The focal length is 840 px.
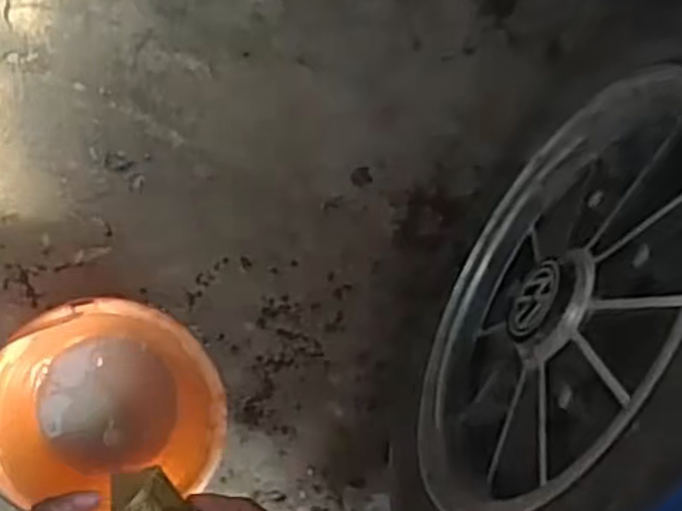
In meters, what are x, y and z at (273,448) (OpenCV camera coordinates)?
(-0.080, 0.231, 0.993)

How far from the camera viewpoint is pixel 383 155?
1.037m

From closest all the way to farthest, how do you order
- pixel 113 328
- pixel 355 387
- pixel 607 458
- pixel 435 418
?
1. pixel 607 458
2. pixel 113 328
3. pixel 435 418
4. pixel 355 387

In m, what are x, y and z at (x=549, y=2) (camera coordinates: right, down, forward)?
(0.217, -0.271, 1.048)

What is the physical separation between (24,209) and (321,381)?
0.407 m

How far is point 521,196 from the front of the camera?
95.5 centimetres

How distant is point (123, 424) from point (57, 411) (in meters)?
0.084

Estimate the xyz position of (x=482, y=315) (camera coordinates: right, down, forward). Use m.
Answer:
(0.147, 0.069, 0.964)

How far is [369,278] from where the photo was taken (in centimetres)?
103.6

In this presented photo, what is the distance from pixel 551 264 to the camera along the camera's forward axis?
78.7cm

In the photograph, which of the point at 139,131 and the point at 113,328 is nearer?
the point at 113,328

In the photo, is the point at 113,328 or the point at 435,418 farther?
the point at 435,418

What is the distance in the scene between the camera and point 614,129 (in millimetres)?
854

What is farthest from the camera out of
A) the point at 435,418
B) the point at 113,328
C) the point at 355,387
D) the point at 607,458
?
the point at 355,387

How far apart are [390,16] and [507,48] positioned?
5.43 inches

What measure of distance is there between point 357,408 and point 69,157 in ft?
1.482

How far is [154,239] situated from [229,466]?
28.6 cm

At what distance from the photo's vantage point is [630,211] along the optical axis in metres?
0.784

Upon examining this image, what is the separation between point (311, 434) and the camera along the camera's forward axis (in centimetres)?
100.9

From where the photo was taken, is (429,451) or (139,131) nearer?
(429,451)

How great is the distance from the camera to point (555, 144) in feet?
3.002

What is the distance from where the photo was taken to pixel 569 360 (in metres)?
0.744

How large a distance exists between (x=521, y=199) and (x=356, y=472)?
357mm
